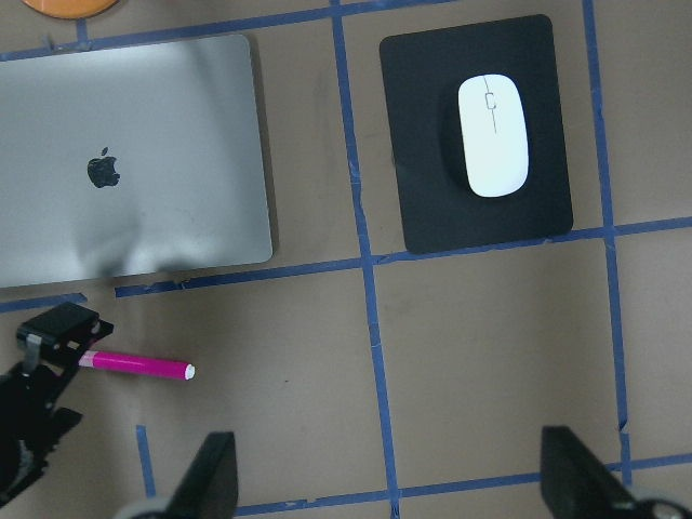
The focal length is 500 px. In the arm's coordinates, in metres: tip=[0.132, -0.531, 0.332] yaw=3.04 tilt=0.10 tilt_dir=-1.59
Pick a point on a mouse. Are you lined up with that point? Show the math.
Mouse: pixel (491, 110)
Going straight down, the gripper lands at: (364, 312)
Gap right in the picture ≈ 0.119 m
Gap up in the picture ≈ 0.187 m
Picture right, in the arm's axes = (cos(yaw), sin(yaw)) = (cos(3.04), sin(3.04)) = (-0.995, 0.101)
Picture up, in the arm's axes = (-sin(yaw), cos(yaw)) = (-0.101, -0.995)
Move = gap right × picture right + gap up × picture up = 0.119 × (-0.995, 0.101) + 0.187 × (-0.101, -0.995) = (-0.137, -0.174) m
Goal = tip + move = (0.132, -0.531) + (-0.137, -0.174) = (-0.005, -0.705) m
Length of the move = √((-0.137)² + (-0.174)²) = 0.221 m
Lined up (within 0.02 m)? 0.221 ≥ 0.02, so no
